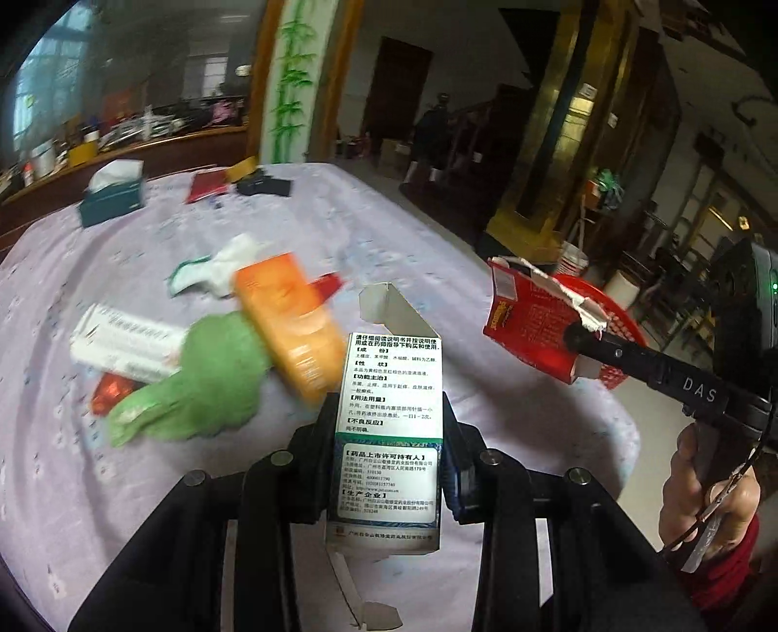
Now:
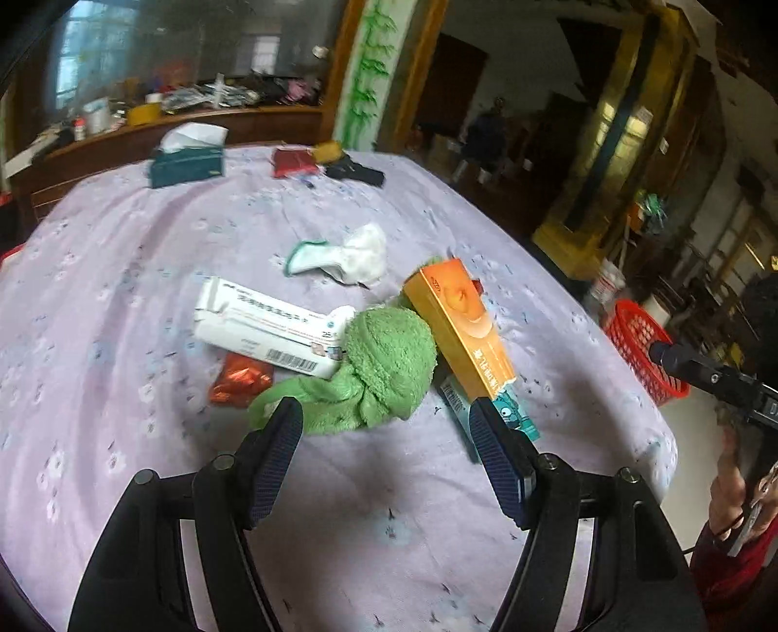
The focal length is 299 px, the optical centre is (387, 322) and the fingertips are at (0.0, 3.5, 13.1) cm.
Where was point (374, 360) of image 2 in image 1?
[191, 366]
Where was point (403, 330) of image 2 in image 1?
[213, 335]
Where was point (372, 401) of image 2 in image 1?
[200, 406]
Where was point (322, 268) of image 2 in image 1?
[198, 284]
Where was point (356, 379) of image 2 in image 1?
[183, 386]
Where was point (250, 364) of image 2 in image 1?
[116, 378]
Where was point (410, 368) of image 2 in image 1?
[223, 372]
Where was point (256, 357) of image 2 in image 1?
[119, 372]
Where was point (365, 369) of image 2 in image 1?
[187, 376]
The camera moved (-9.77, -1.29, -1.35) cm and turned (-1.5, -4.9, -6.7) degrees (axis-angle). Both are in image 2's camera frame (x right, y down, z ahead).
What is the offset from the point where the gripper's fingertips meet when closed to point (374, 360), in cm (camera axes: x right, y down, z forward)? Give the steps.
Same point in image 1: (191, 366)
Lens distortion: too large to triangulate
Estimated depth ≈ 17.2 cm
Right of the camera = (x − centre x) × depth ÷ focal length = (374 − 387) × 17.2 ÷ 299 = -0.7 cm
Down from the camera = (y − centre y) × depth ÷ focal length = (360 − 322) × 17.2 ÷ 299 = 2.2 cm
Offset = (right, down, depth) − fingertips = (-0.7, 2.2, 17.2) − (0.0, 3.5, 13.1) = (-0.7, -1.3, 4.1) cm
Between the fingers? no
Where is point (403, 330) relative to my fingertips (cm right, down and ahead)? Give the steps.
Same point in image 1: (213, 335)
Lens distortion: too large to triangulate
Estimated depth ≈ 18.1 cm
Right of the camera = (x − centre x) × depth ÷ focal length = (403 − 387) × 18.1 ÷ 299 = 1.0 cm
Down from the camera = (y − centre y) × depth ÷ focal length = (330 − 322) × 18.1 ÷ 299 = 0.5 cm
Offset = (right, down, depth) − fingertips = (1.0, 0.5, 18.1) − (0.0, 3.5, 13.1) = (1.0, -3.0, 5.0) cm
Between the fingers? no
